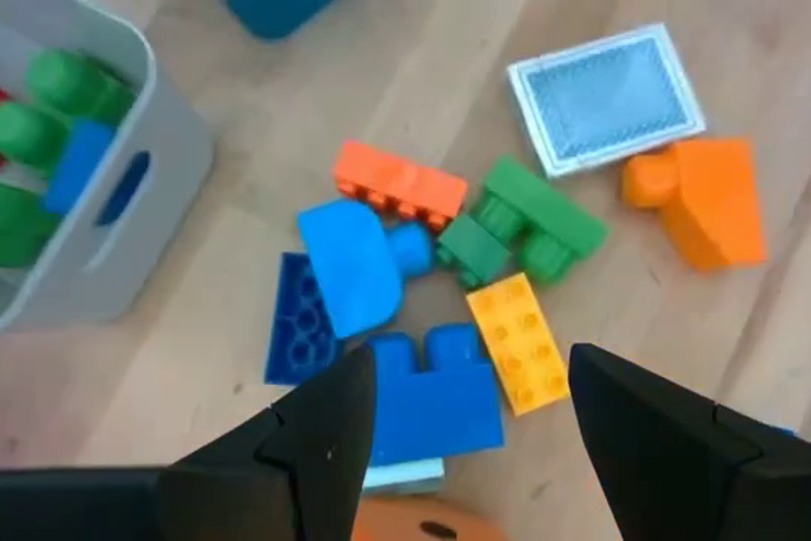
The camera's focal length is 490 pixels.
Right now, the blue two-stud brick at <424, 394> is 113 mm from the gripper tips.
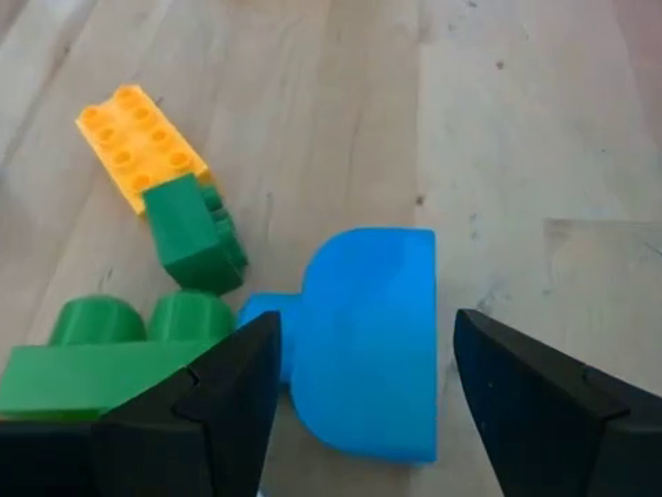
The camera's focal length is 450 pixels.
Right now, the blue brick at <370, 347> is 11 mm from the gripper tips.
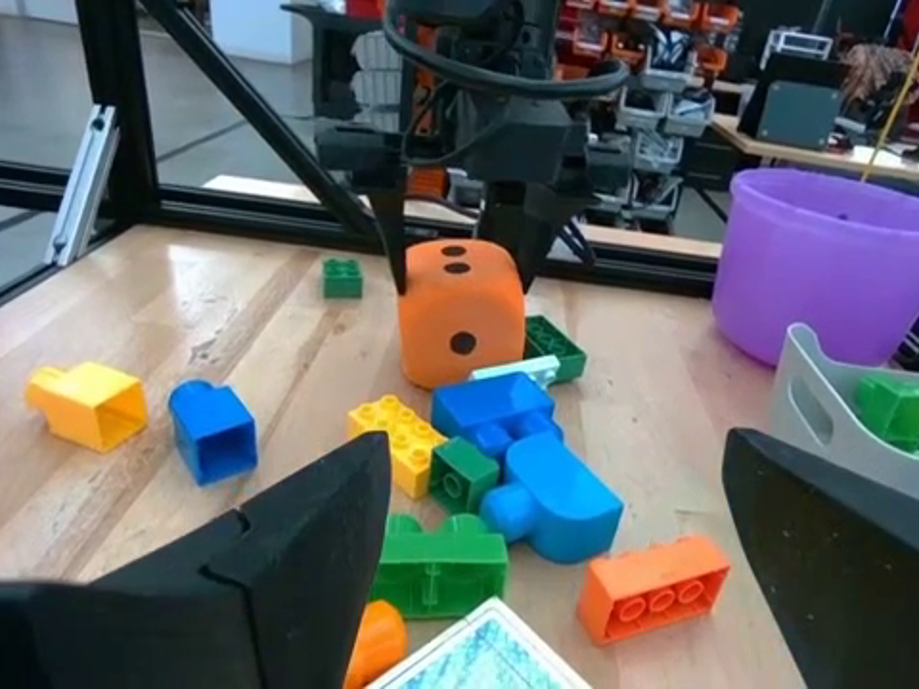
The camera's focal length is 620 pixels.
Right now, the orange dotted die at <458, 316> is 285 mm from the gripper tips.
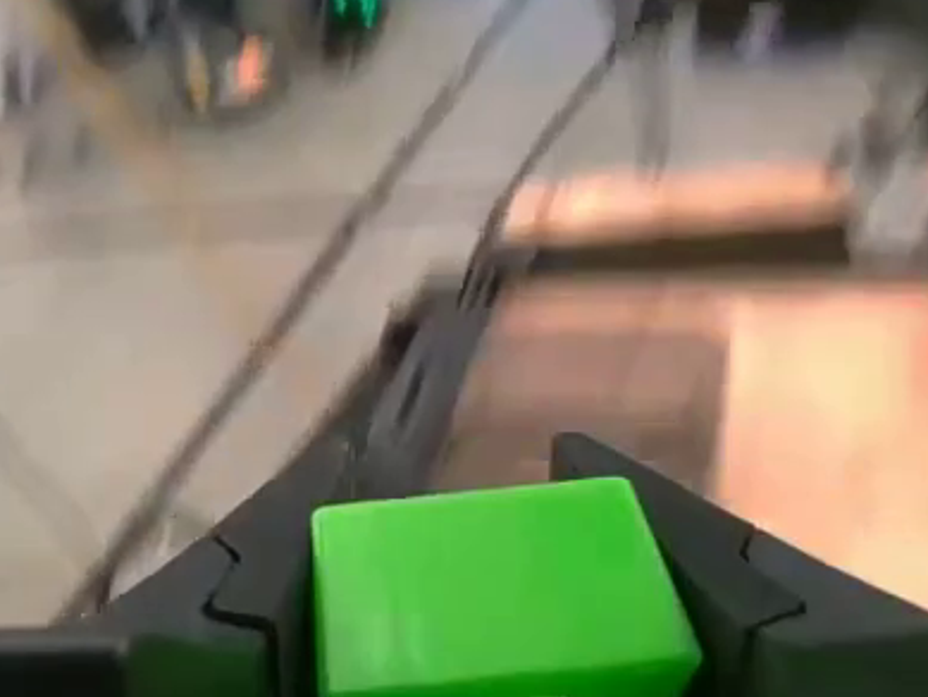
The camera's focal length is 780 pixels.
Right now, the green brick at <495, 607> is 44 mm from the gripper tips.
